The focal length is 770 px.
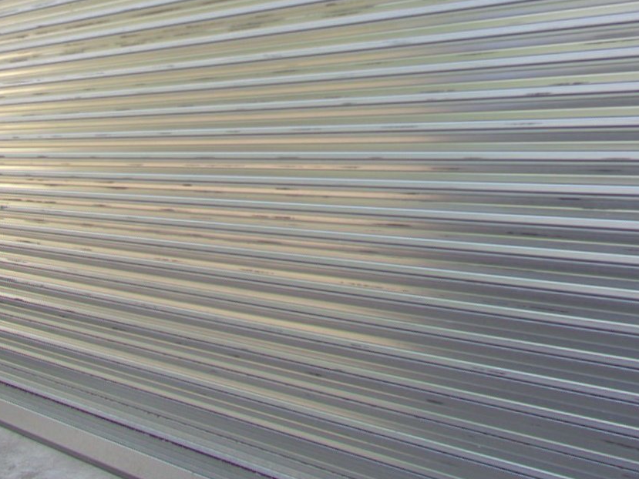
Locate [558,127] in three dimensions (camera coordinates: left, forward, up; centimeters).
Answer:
(-68, 228, 32)

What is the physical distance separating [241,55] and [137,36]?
629 millimetres

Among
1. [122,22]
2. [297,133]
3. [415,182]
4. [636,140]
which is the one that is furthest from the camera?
[122,22]

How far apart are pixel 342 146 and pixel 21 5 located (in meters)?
2.07

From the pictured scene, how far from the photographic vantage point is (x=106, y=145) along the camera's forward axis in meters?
3.44

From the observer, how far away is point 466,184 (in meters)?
2.43

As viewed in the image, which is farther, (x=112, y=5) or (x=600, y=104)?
(x=112, y=5)

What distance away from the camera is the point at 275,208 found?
287 cm

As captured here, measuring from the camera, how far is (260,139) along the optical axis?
2.89m

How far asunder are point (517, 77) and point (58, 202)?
7.42 ft

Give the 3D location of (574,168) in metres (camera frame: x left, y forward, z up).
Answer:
(-0.71, 2.26, 0.20)

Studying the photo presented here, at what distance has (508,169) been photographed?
2.36 m

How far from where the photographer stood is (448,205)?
252 cm

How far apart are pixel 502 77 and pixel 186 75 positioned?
4.31 feet

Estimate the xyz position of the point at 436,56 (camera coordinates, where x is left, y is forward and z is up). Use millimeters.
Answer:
(-369, 2476, 572)

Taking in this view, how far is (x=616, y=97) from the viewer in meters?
2.18

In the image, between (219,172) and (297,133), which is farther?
(219,172)

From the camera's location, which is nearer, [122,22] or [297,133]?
[297,133]

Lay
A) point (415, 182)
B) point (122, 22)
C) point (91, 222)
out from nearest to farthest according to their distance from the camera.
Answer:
1. point (415, 182)
2. point (122, 22)
3. point (91, 222)

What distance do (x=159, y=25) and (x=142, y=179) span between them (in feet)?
2.12

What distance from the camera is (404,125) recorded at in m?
2.55

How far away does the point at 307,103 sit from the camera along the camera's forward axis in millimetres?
2759

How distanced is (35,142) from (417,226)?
2.15m
